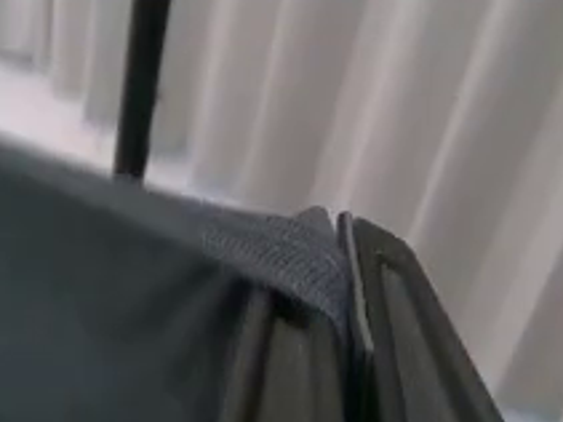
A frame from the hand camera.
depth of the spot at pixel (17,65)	89 in
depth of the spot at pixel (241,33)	71 in
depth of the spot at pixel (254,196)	72 in
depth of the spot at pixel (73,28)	83 in
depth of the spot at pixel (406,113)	62 in
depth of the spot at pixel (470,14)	57 in
